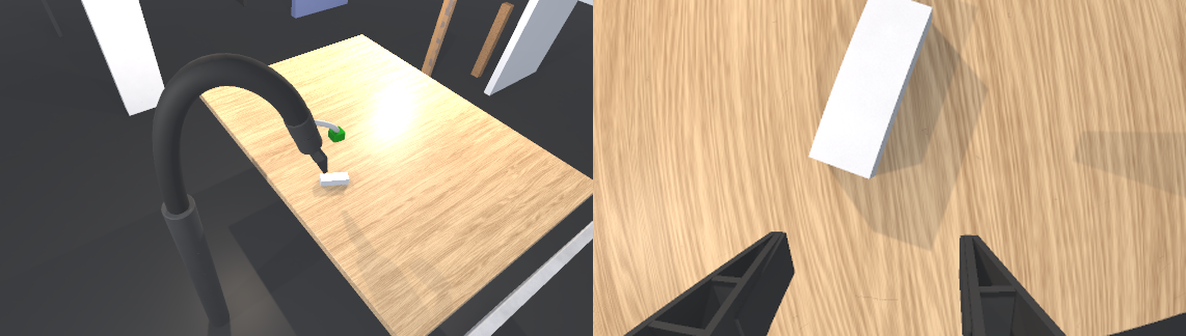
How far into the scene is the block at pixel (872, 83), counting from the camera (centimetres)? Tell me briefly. The block at pixel (872, 83) sits 18.5 cm from the camera.
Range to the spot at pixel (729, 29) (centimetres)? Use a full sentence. From the look of it, the spot at pixel (729, 29) is 21.3 cm from the camera.
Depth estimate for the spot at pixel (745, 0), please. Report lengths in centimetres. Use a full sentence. The spot at pixel (745, 0) is at a depth of 21.2 cm.
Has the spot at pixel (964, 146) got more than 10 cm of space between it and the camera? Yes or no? Yes.
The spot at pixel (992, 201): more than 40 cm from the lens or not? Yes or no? No.
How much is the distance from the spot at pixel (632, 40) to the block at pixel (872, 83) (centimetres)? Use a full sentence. The distance from the spot at pixel (632, 40) to the block at pixel (872, 83) is 16.3 cm.
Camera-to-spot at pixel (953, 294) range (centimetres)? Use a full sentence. The estimated depth of the spot at pixel (953, 294) from the camera is 20.9 cm.
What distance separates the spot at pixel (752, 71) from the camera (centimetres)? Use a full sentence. The spot at pixel (752, 71) appears at a camera distance of 21.3 cm.
